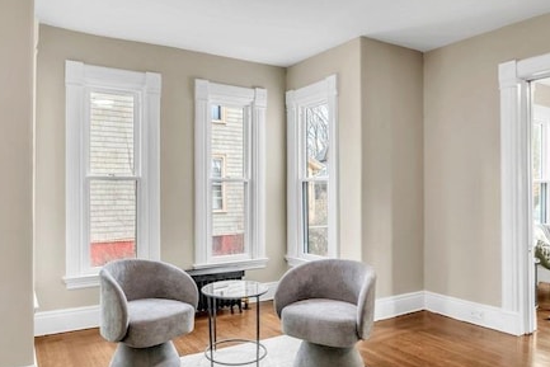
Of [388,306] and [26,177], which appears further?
[388,306]

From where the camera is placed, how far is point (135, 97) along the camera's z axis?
4.16 metres

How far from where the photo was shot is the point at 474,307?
4.17m

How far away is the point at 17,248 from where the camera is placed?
2.46m

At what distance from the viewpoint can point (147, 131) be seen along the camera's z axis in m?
4.15

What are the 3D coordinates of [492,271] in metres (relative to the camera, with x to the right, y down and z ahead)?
(2.01, 0.82, 4.07)

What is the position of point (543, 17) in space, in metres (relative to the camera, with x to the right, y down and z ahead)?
(2.22, -1.38, 3.75)

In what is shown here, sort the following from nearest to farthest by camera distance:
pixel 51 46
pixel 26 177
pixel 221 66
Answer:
pixel 26 177 < pixel 51 46 < pixel 221 66

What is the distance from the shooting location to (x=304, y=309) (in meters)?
2.96

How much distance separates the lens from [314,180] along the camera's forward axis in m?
4.88

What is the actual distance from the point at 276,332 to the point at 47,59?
3.19m

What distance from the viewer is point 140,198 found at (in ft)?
13.6

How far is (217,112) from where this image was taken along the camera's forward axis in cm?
472

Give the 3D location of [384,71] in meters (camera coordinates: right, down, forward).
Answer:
(1.08, -1.11, 4.38)

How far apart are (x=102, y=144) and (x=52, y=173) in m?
0.54

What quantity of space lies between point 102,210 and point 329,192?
230cm

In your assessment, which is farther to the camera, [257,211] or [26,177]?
[257,211]

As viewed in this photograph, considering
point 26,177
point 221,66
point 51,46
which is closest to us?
point 26,177

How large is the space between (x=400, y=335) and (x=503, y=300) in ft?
3.32

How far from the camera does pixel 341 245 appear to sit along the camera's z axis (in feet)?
14.4

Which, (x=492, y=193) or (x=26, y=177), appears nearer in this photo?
(x=26, y=177)

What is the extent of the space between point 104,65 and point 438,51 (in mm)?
3365

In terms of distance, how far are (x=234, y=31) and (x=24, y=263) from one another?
267 cm
